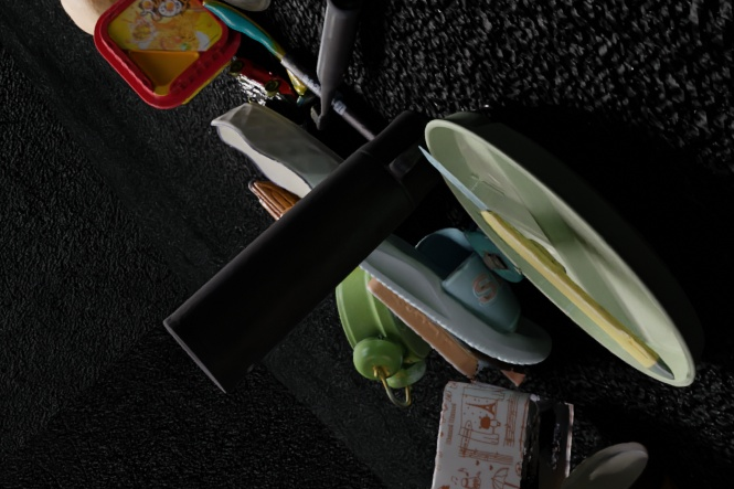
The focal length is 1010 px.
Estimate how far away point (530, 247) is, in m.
0.627
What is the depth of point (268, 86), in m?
0.960
